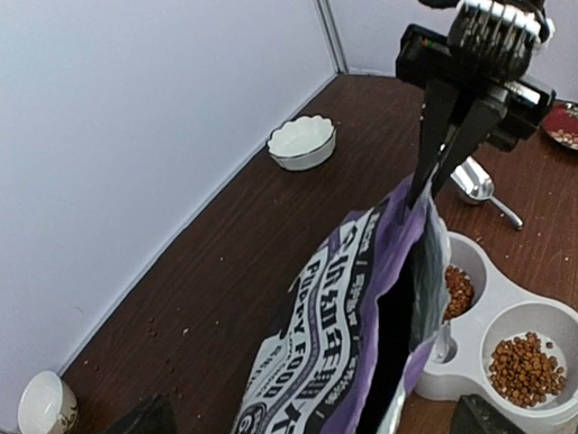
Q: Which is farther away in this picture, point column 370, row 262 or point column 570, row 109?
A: Between point column 370, row 262 and point column 570, row 109, the greater distance from the camera belongs to point column 570, row 109.
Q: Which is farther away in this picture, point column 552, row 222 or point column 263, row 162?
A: Between point column 552, row 222 and point column 263, row 162, the greater distance from the camera belongs to point column 263, row 162.
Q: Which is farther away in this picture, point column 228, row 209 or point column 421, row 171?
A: Between point column 228, row 209 and point column 421, row 171, the greater distance from the camera belongs to point column 228, row 209.
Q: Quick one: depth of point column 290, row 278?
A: The z-distance from the camera to point column 290, row 278 is 55.1 centimeters.
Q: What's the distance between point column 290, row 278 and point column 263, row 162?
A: Between point column 290, row 278 and point column 263, row 162, the distance is 31.3 centimeters.
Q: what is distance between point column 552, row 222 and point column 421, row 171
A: Straight-line distance, point column 552, row 222 to point column 421, row 171: 38.8 centimeters.
